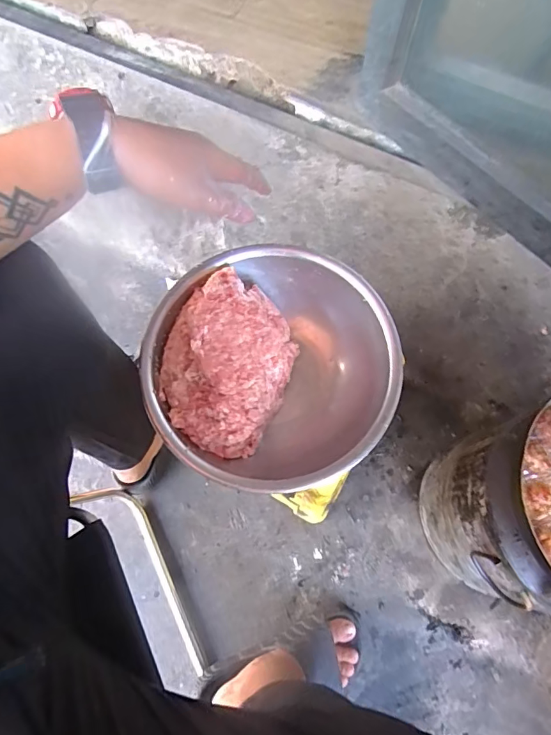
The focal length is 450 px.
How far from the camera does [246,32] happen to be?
1.05m

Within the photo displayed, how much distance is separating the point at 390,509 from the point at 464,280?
0.46 meters

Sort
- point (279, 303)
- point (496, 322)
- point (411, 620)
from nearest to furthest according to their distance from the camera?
point (279, 303) → point (411, 620) → point (496, 322)

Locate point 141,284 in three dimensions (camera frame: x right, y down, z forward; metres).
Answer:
(-0.289, -0.179, 0.979)

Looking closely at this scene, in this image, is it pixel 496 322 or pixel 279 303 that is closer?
pixel 279 303

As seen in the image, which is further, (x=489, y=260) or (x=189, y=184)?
(x=489, y=260)

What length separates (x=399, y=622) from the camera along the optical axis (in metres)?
0.77

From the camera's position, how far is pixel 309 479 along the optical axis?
0.50 metres

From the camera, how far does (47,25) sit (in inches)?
43.39

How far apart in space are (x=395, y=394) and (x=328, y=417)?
8.9 centimetres

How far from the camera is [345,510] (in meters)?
0.82

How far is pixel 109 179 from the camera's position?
0.37 meters

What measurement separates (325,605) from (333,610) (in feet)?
0.05

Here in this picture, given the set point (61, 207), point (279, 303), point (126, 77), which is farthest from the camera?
point (126, 77)

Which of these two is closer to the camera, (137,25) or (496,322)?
(496,322)

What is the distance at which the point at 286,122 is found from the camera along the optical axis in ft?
3.21

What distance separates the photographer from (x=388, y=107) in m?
0.86

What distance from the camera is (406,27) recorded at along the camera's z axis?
2.368ft

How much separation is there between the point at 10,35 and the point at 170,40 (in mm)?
423

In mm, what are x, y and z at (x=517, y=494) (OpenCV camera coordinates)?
(275, 144, 515)

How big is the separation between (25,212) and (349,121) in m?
0.80

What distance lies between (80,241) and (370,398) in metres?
0.80

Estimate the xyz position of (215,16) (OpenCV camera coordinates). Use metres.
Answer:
(-0.140, -0.820, 1.058)
